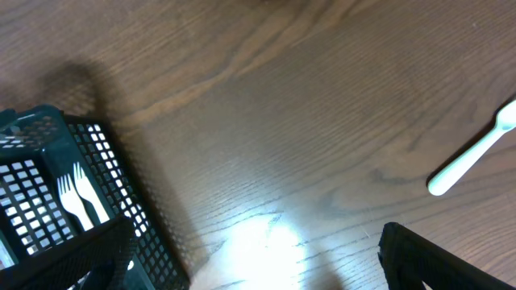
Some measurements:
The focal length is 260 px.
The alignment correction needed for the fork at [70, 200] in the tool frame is 0.246 m left and 0.139 m down.
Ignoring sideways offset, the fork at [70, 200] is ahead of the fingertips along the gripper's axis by 0.208 m.
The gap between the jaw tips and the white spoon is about 0.322 m.
